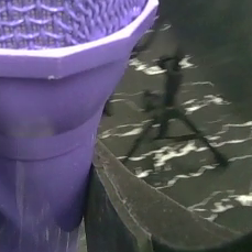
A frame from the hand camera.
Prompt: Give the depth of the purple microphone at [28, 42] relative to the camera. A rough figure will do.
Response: ~75 millimeters

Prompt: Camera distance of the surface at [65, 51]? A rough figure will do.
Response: ~77 millimeters

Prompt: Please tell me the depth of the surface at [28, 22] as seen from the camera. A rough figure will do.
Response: ~73 millimeters

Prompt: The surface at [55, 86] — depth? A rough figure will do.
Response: ~82 millimeters

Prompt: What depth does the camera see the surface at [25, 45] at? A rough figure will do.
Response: ~75 millimeters

